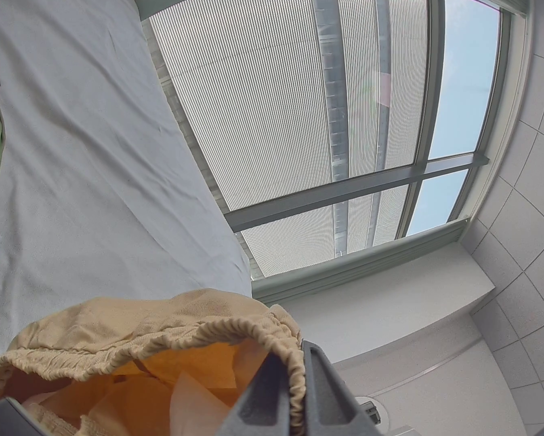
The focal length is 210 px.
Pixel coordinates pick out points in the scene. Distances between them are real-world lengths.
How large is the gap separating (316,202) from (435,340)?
2509mm

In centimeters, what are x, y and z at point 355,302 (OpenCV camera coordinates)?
(87.8, 88.7, 199.5)

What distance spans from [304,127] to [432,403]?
10.623 ft

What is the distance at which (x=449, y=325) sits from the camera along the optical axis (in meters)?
2.02

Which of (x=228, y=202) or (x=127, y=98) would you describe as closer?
(x=127, y=98)

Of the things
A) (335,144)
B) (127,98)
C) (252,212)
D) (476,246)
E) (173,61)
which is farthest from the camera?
(476,246)

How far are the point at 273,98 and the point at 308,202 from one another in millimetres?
741

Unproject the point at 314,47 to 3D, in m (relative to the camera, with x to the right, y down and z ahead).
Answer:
(0.207, -0.932, 0.955)

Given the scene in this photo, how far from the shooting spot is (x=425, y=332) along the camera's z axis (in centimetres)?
178.7

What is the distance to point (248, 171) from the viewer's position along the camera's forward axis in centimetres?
140.7

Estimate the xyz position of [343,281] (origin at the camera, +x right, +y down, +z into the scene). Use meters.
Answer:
(0.774, 0.685, 2.115)

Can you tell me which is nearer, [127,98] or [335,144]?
[127,98]

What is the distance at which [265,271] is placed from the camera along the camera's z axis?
196.5cm

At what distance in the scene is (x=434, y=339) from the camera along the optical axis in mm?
1973

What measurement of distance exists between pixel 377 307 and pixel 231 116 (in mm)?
2154

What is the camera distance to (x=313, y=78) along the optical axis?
42.04 inches

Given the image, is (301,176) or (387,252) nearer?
(301,176)

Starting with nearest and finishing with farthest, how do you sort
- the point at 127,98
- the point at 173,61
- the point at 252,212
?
1. the point at 127,98
2. the point at 173,61
3. the point at 252,212

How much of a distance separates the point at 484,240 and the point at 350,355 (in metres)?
2.09

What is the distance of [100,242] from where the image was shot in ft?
1.17

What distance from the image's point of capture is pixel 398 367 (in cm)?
188.9

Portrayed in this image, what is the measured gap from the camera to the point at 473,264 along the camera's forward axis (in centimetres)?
189.0

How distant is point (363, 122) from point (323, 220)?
2.659 feet
